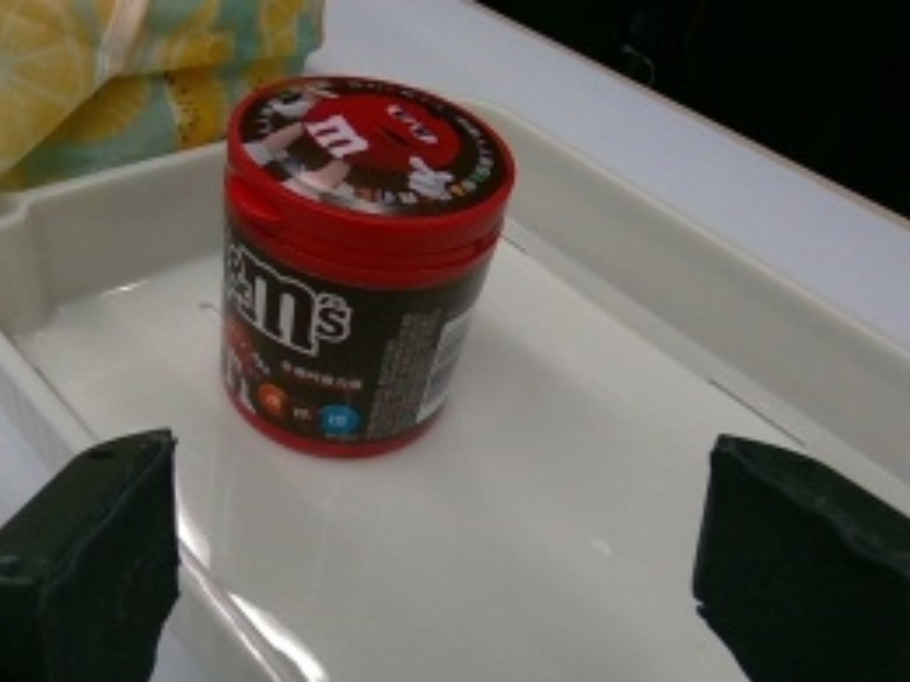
the tub at (358, 264) span (cm)	9.1
the tub at (358, 264) width (real) (cm)	5.9
